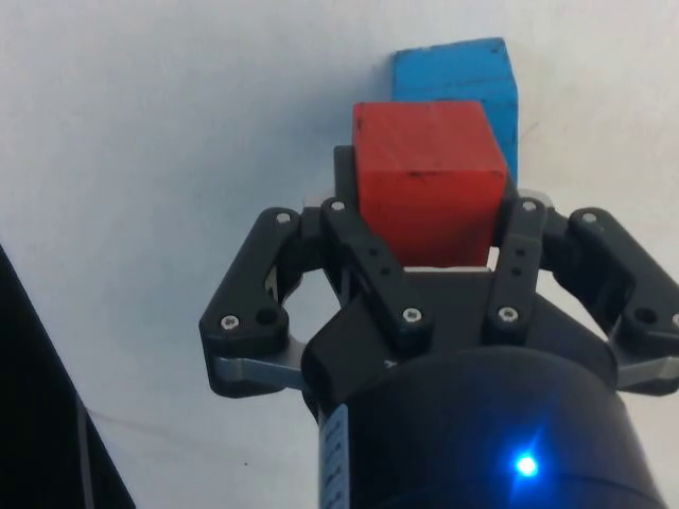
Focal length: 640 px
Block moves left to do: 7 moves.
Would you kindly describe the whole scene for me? A black two-fingered gripper holds a red block between its fingertips. A blue block is partly hidden behind it, over a pale, plain surface. A dark area fills the lower left corner.
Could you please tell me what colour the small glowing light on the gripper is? Bright blue.
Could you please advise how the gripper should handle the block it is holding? Grip its opposite sides firmly and evenly.
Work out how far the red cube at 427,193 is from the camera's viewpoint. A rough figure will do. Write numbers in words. nineteen centimetres
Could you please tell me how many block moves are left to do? 7 moves.
